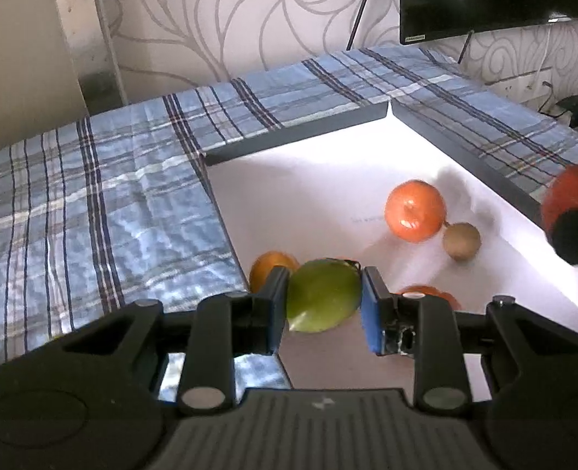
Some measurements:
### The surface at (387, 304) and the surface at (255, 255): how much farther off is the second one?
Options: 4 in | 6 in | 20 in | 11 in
6 in

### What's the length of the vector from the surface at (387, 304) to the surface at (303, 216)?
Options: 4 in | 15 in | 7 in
7 in

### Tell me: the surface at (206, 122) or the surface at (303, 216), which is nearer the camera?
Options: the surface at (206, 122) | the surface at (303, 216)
the surface at (303, 216)

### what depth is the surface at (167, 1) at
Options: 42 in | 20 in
20 in

